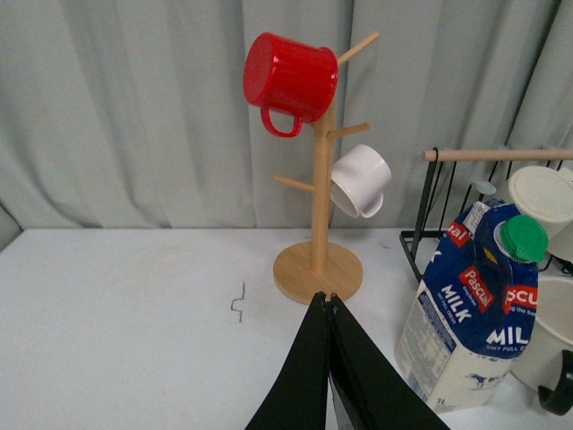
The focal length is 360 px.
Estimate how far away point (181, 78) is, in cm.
43.5
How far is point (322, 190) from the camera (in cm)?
42.2
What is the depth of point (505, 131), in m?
0.495
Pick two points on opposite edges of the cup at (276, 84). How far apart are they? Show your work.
Actual span ≈ 8.9 cm
Opposite edges: (243, 76), (332, 99)
Span in pixels = sqrt((332 - 243)^2 + (99 - 76)^2) = 92 px
